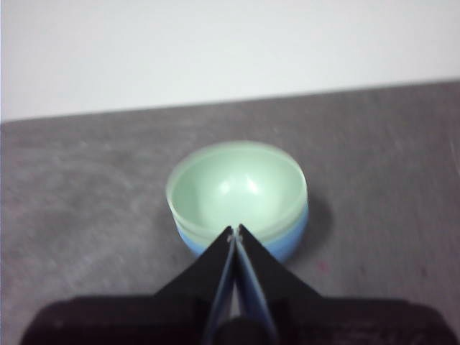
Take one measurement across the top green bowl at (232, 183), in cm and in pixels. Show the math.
True size ≈ 13.7 cm
Opposite edges: (166, 192), (306, 189)
Size in pixels = √((306 − 166)² + (192 − 189)²) = 140 px
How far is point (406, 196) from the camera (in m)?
0.397
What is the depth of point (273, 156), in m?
0.359
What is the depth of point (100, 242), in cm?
41.2
